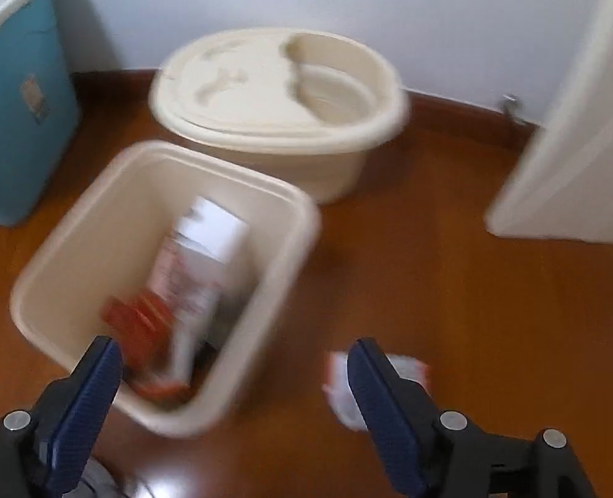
lens-to-pixel 204,45 distance: 22.0 inches.
pixel 204,45 / pixel 186,127 distance: 8.4 inches.
straight-line distance pixel 123,265 to pixel 78,7: 23.1 inches.
pixel 294,305 depth from viewpoint: 21.6 inches.
